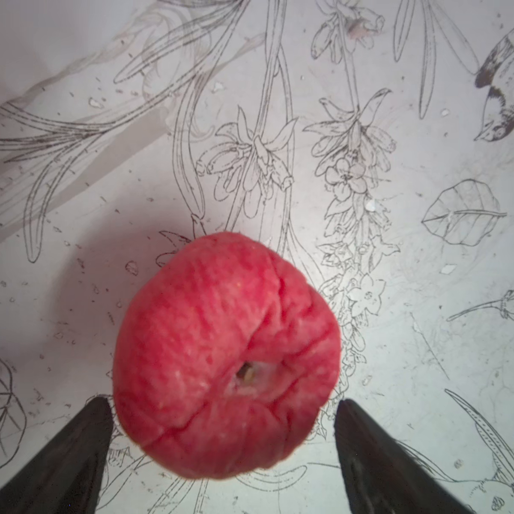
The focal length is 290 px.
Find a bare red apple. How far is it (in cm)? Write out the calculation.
Position in the image: (226, 356)
Edge pixels: (141, 289), (306, 437)
Apparent size = √((306 − 141)² + (437 − 289)²) = 222 px
Real size ≈ 6.3 cm
Depth = focal length × real size / apparent size = 290 × 6.3 / 222 = 8.2 cm
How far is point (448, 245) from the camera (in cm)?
15.4
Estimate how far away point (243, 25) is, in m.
0.132
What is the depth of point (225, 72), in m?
0.133
